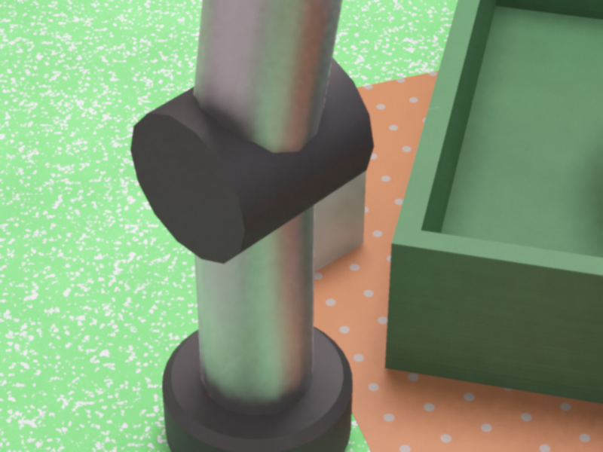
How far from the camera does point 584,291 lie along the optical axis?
67.4cm

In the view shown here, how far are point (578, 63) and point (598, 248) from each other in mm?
149

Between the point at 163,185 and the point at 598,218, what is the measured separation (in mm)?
284

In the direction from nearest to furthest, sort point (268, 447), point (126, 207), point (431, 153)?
point (268, 447) → point (431, 153) → point (126, 207)

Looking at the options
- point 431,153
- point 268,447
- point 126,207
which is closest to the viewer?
point 268,447

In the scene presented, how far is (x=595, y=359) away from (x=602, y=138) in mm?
184

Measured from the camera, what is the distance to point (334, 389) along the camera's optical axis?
67.4 cm

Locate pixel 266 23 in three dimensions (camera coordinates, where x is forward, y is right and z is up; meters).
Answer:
(0.526, -0.011, 0.065)

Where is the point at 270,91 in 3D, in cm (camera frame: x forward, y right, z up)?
(54.8, -1.0, 4.5)

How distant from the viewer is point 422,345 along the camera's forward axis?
716mm

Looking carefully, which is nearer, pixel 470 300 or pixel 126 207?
pixel 470 300

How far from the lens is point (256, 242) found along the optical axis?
58.2 cm

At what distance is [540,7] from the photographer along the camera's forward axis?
932mm

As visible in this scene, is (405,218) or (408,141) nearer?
(405,218)

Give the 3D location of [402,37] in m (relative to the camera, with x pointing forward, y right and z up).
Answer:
(0.921, 0.056, 0.106)

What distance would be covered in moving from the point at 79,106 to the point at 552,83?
0.253m

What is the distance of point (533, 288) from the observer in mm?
680

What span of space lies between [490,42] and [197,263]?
1.106 feet

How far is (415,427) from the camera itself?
70.5 cm

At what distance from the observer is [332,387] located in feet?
2.215

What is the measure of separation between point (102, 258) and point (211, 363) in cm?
14.7

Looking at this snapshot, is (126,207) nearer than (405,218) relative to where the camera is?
No

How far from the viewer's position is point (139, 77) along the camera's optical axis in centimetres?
89.2
